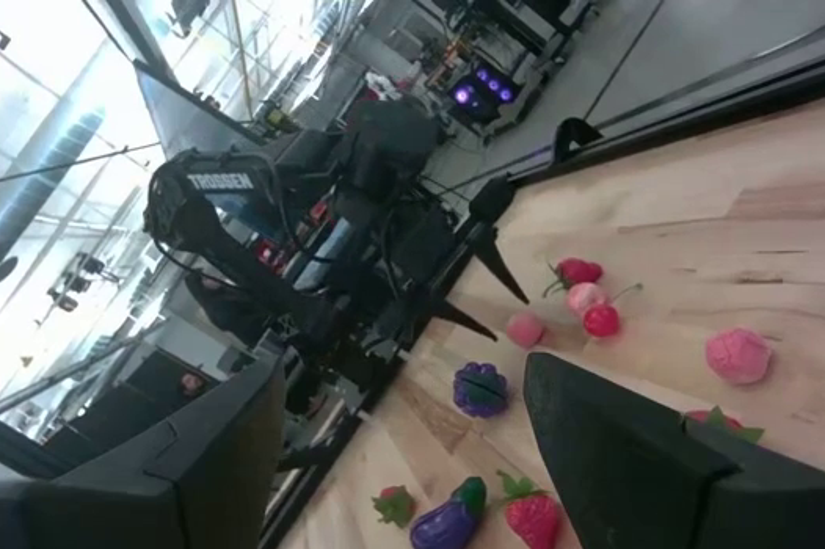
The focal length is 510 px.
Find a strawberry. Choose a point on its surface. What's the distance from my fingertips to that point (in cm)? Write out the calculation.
Where the fingertips would meet: at (408, 372), depth ≈ 10.9 cm
Strawberry: at (532, 509), depth ≈ 31.2 cm
Ahead = object depth - fingertip depth = 31.2 - 10.9 = 20.3 cm
Right of the fingertips ≈ 9.6 cm
Down from the fingertips ≈ 11.9 cm
Straight-line distance = √(ahead² + right² + down²) = √(20.3² + 9.6² + 11.9²) = 25.4 cm
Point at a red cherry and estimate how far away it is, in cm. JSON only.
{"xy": [601, 319], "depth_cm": 37.7}
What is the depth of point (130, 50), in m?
3.519
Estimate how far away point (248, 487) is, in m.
0.082
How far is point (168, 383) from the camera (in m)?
4.296
